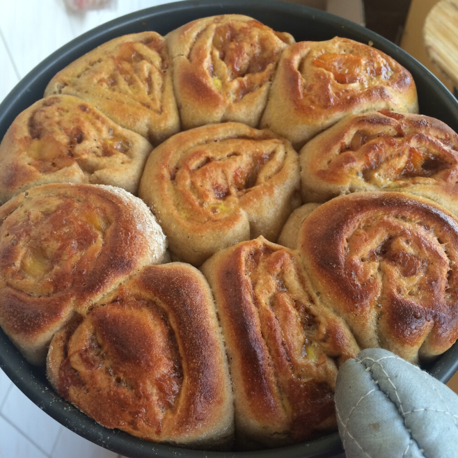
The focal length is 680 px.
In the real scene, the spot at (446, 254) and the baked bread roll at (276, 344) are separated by 94 mm, point to point.
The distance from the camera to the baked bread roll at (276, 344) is 311 mm.
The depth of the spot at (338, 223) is 333 mm.
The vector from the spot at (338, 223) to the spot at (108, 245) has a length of 112 mm.
